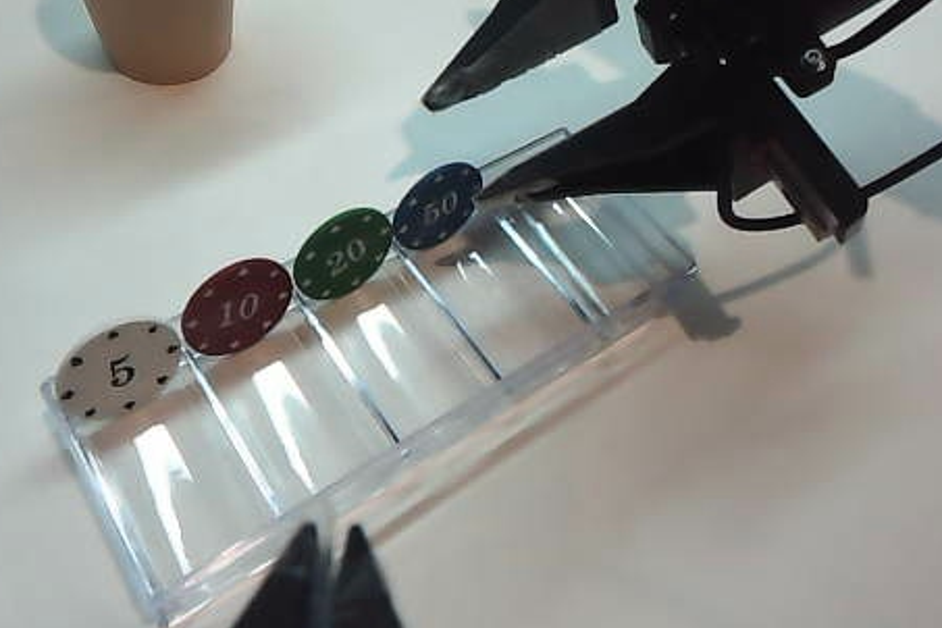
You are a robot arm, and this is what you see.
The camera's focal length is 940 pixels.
Input: To move the red chip @ (242,298) away from the middle of the image, do I slide it left or right?
[A] right
[B] left
Output: [B] left
Input: From the camera, which is not to the left of the other, the blue chip @ (435,204) or the red chip @ (242,298)?
[A] the blue chip
[B] the red chip
Output: [A] the blue chip
